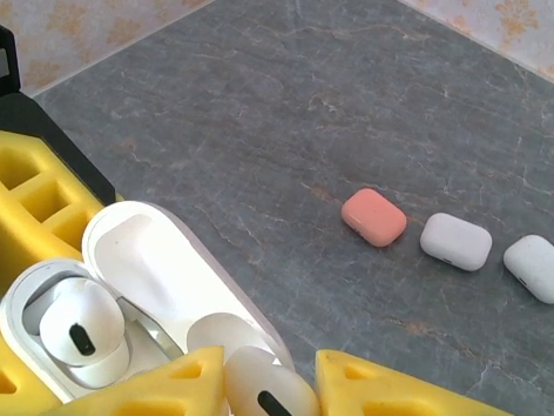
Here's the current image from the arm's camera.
Question: Taking the open white charging case at (147, 261) as the reference, how far behind it is pixel (405, 155) in depth?
Answer: 402 mm

Question: Depth to the white stemmed plastic earbud at (272, 404), please.
Answer: 80 mm

Question: Which one's further back, pixel (68, 125) or pixel (75, 369)?
Answer: pixel (68, 125)

Question: I'd like to know which is nearer the camera: pixel (520, 330) or pixel (188, 252).
Answer: pixel (188, 252)

Question: Of the two, pixel (194, 324) and pixel (548, 87), which one is farther back?
Answer: pixel (548, 87)

